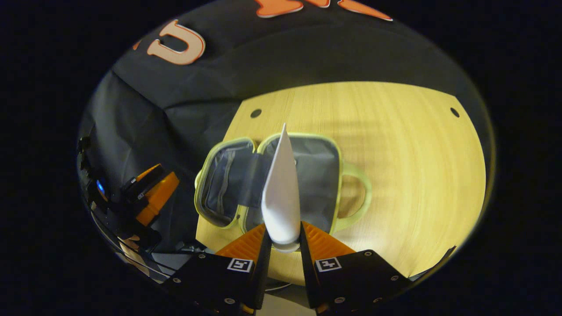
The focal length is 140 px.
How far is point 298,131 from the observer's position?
437mm

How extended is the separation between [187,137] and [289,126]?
25.77 inches

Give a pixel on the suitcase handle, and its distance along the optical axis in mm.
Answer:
[358, 193], 285 mm

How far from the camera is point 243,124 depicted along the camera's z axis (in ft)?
1.866

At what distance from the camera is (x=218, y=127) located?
0.727 metres

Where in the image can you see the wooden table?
(404,166)

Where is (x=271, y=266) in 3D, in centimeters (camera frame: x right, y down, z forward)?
(-2.8, 31.6, 27.7)

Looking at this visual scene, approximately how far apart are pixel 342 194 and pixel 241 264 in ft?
0.954

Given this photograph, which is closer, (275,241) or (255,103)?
(275,241)

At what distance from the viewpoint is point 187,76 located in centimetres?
37.3

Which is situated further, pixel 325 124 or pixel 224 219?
pixel 325 124

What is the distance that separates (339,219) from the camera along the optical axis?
0.776 feet

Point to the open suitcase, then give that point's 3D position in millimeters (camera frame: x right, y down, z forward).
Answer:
(333, 149), at (115, -31, 297)

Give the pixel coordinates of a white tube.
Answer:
[281,193]

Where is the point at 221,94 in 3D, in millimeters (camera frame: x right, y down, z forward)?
(-280, -355, 546)

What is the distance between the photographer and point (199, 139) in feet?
2.491

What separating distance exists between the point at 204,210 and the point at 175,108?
0.595m

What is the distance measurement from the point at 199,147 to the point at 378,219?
3.189ft

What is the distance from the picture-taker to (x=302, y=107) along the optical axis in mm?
470

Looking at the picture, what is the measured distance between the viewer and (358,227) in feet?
0.813

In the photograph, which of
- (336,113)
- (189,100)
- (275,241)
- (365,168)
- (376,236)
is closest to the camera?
(275,241)
